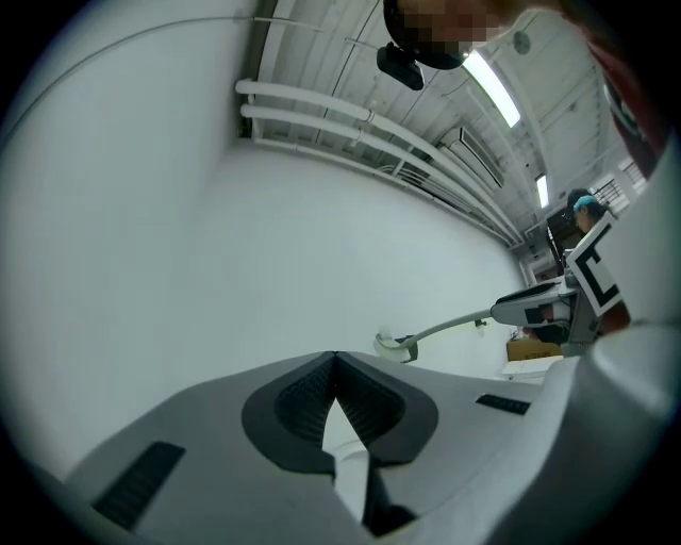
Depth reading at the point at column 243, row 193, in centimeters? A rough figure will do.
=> 81 centimeters
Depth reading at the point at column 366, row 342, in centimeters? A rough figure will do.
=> 74 centimeters
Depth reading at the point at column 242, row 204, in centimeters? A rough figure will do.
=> 78 centimeters
